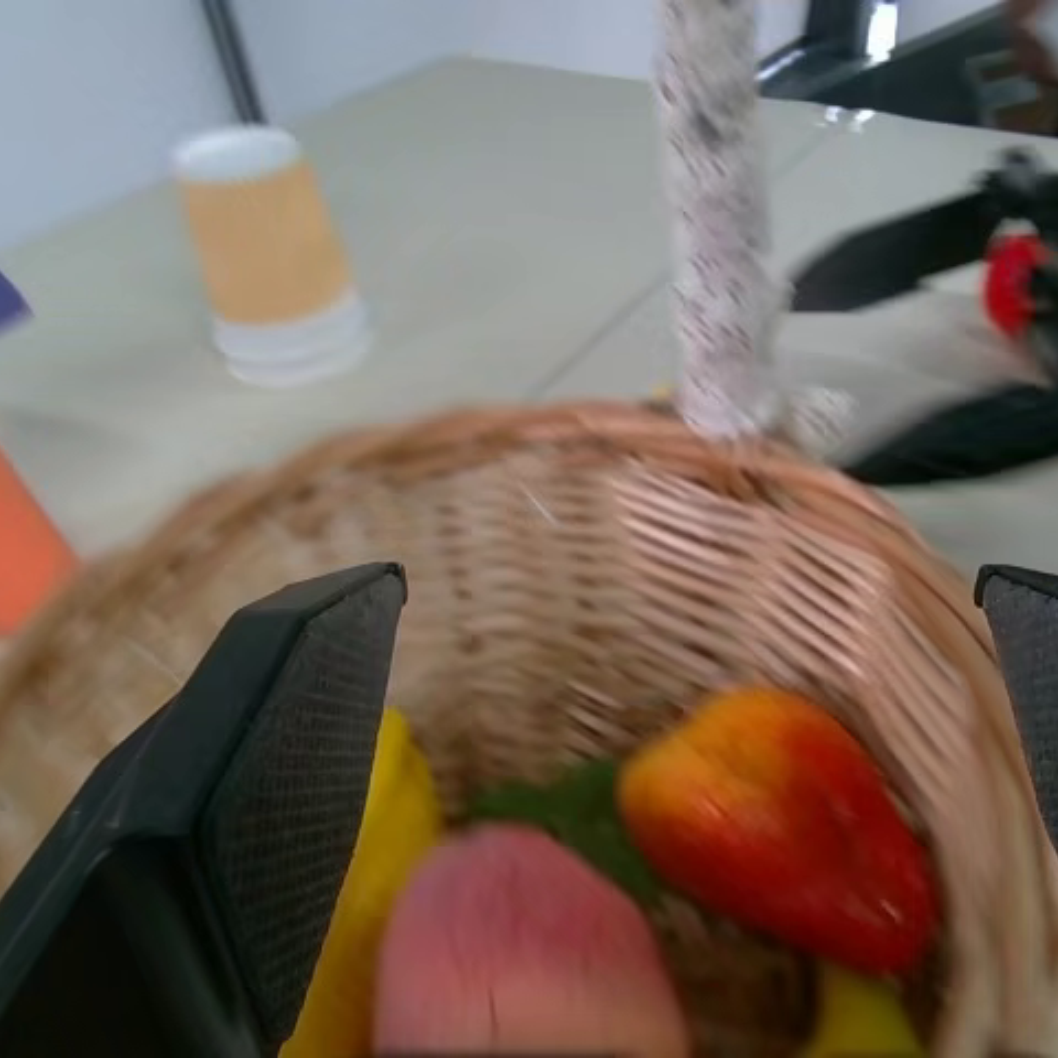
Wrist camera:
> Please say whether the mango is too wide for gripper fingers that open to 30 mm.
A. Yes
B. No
A
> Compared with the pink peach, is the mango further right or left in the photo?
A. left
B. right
B
